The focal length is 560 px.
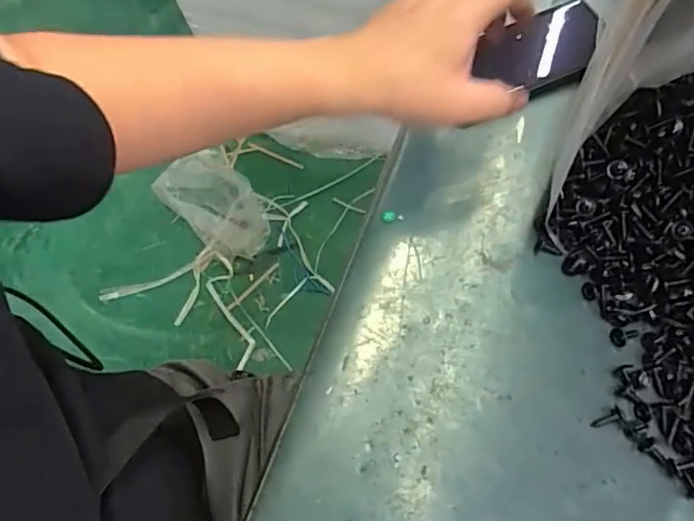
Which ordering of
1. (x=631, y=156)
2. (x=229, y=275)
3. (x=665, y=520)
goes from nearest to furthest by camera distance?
(x=665, y=520), (x=631, y=156), (x=229, y=275)

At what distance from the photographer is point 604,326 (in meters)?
0.397

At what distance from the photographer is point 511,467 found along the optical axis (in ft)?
1.193

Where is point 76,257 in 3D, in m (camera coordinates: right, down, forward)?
(-0.643, -0.008, 1.328)

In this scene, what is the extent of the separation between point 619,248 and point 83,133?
13.82 inches

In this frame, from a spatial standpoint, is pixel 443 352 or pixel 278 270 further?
pixel 278 270

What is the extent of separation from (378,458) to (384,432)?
0.68 inches

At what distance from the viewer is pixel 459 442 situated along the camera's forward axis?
37.1 cm

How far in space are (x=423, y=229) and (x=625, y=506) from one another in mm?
230

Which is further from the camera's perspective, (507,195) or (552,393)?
(507,195)

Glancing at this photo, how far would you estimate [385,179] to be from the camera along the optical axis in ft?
1.539

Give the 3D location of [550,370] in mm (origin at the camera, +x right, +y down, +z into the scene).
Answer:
(142, 76, 390)

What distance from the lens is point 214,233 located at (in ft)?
4.287

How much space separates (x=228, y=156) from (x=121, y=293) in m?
0.421

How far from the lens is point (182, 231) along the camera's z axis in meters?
1.330

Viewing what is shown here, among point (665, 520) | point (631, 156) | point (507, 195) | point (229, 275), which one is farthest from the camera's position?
point (229, 275)

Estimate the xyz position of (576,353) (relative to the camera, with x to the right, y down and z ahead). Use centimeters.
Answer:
(16.2, 6.5, 39.3)

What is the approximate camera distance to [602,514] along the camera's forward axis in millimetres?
349

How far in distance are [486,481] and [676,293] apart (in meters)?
0.185

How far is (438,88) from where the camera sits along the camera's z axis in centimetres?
37.3

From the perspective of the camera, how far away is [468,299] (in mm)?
415

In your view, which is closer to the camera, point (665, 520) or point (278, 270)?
point (665, 520)

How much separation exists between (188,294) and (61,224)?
0.415m
